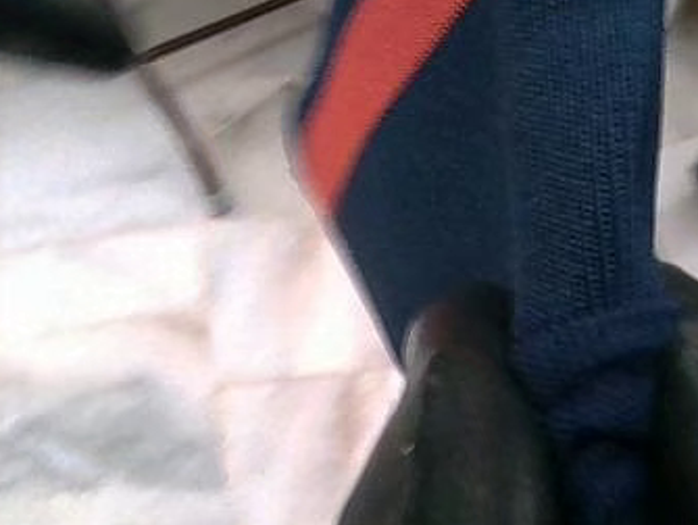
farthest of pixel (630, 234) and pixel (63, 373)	pixel (63, 373)
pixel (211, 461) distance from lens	91 centimeters
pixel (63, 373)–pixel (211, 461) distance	20 centimeters
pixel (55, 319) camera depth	101 centimeters
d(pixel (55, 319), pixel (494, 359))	100 centimeters
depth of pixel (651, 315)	7 centimeters
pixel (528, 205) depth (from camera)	7 centimeters
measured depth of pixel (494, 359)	7 centimeters
